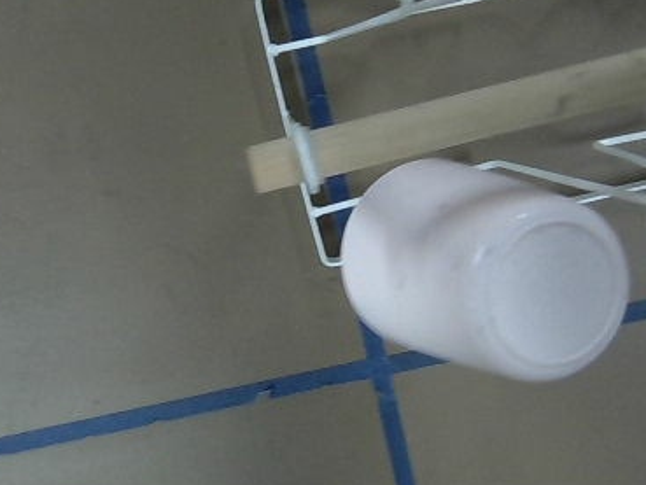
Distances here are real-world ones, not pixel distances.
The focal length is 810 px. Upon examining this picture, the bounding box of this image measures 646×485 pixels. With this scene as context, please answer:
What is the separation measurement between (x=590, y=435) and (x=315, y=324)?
5.94 inches

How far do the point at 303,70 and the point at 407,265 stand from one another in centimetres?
17.7

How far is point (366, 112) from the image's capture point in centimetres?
38.9

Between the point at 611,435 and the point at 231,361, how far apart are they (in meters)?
0.196

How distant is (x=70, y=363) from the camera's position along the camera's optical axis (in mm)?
405

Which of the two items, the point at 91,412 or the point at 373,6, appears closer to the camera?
the point at 373,6

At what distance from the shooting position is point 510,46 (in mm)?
386

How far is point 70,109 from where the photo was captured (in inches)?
15.11

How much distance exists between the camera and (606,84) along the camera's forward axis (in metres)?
0.215

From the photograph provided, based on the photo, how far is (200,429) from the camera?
414 mm

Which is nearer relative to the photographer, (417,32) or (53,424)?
(417,32)

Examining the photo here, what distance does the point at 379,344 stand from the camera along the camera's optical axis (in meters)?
0.409

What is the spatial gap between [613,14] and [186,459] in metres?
0.301

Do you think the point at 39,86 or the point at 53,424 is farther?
the point at 53,424

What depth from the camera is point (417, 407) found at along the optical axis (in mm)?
416

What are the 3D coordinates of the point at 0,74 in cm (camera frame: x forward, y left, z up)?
(38.0, 15.3, 8.0)

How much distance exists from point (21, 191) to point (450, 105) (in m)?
0.250

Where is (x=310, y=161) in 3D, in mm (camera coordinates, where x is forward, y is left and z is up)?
(213, 3, 21)

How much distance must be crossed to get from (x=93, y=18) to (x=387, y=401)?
23.6 centimetres

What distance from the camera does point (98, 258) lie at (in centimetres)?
39.7

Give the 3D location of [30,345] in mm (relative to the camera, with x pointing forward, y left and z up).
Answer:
(403, 146, -52)
